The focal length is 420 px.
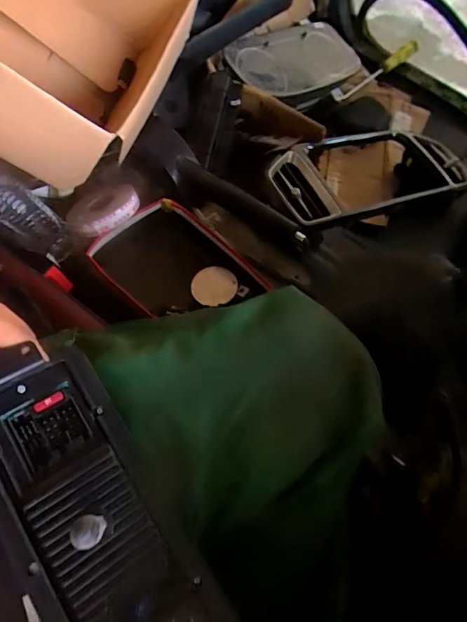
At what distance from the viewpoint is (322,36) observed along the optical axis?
0.859 metres

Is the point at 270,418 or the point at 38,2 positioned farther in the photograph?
the point at 38,2

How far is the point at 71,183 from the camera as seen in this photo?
518 millimetres

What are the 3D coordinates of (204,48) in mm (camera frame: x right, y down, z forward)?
(-49, -442, 713)

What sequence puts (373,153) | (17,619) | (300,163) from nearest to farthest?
(17,619)
(300,163)
(373,153)

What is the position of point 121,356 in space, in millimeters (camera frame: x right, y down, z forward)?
(-88, 36, 332)

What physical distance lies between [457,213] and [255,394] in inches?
26.74

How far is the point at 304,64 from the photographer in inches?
34.08

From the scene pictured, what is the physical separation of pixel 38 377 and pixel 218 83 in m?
0.602

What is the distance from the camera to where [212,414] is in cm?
30.8

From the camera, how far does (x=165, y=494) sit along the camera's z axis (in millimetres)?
306

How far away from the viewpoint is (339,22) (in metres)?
1.028

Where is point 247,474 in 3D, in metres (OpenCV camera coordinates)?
(0.011, 0.122, 0.314)

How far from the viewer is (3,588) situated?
254 millimetres

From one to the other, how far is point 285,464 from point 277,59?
2.599ft

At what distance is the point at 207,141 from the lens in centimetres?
66.8

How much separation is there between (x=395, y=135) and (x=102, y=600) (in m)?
0.780

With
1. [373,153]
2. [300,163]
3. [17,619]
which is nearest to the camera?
[17,619]

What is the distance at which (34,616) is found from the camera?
252 millimetres

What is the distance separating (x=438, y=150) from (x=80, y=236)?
0.646 m

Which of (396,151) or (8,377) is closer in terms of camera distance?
(8,377)

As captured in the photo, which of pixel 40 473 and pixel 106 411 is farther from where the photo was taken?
pixel 106 411

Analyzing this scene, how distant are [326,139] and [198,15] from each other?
1.138ft
